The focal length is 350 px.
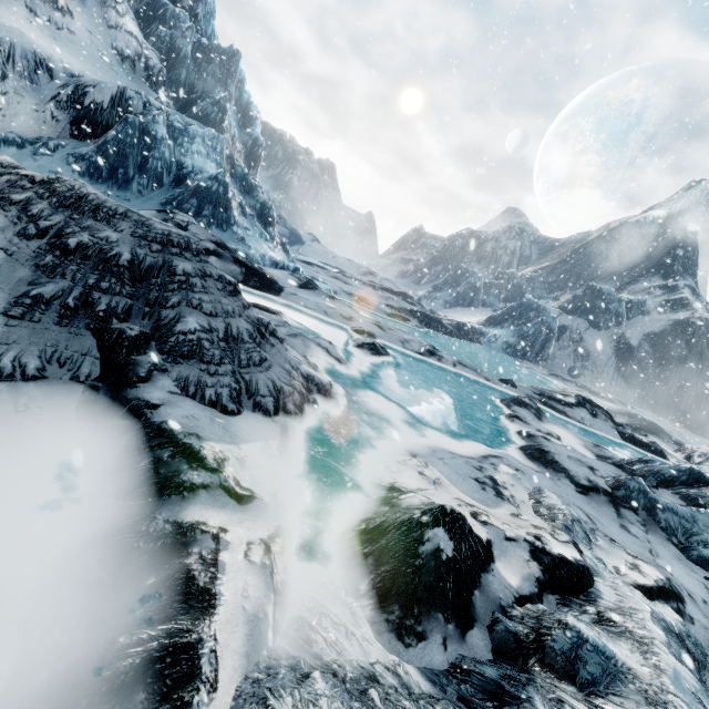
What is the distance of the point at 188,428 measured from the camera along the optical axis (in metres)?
3.04

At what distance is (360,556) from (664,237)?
6553cm

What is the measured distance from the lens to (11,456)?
2.43 m

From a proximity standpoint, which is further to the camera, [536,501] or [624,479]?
[624,479]

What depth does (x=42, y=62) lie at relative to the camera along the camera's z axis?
15.6 metres

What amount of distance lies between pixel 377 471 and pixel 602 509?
386cm

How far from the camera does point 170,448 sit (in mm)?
2768

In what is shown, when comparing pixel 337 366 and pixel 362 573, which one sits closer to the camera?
pixel 362 573

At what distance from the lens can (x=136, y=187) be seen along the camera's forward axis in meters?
15.0

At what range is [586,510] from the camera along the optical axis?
203 inches

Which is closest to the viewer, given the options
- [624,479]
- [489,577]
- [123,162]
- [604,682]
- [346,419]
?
[604,682]

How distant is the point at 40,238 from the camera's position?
13.2ft

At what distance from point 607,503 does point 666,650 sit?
12.0 feet

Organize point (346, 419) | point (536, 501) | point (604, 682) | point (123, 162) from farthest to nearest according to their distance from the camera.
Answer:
point (123, 162)
point (346, 419)
point (536, 501)
point (604, 682)

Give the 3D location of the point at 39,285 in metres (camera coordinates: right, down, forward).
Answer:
(-3.16, -0.69, 3.55)

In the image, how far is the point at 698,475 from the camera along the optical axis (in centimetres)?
645

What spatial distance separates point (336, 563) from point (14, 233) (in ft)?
15.9

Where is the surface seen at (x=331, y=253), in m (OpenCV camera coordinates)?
(-4.48, -20.02, 70.00)

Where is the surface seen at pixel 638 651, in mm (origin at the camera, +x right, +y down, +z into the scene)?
(1821, 1906, 2271)

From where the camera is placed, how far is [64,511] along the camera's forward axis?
2.27 metres

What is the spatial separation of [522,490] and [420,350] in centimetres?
807

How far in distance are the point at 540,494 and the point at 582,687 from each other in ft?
9.26

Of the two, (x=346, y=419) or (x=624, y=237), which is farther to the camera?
(x=624, y=237)
